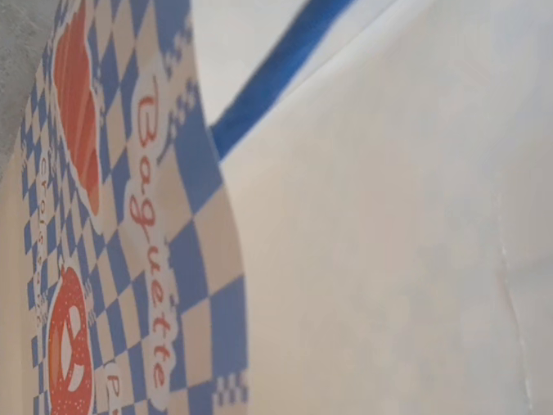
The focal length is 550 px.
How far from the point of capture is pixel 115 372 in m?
0.120

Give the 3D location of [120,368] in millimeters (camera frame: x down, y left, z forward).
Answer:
(34, 35, 118)

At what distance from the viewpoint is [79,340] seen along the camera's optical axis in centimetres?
15.3

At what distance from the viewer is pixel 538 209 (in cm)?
18.1

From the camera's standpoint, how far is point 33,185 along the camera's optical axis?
222mm

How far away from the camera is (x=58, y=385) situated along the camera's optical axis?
0.567ft

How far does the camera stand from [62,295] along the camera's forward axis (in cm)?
17.3

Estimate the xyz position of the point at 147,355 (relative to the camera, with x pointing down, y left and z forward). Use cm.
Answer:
(2.8, 2.6, 10.5)

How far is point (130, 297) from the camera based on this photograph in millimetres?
113

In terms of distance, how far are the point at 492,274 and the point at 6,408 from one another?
8.93 inches

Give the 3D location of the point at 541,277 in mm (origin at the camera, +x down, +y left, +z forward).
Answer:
(21, -74, 179)

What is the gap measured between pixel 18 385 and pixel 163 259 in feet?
0.601

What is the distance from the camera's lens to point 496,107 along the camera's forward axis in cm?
18.9

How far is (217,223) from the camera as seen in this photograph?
0.082m
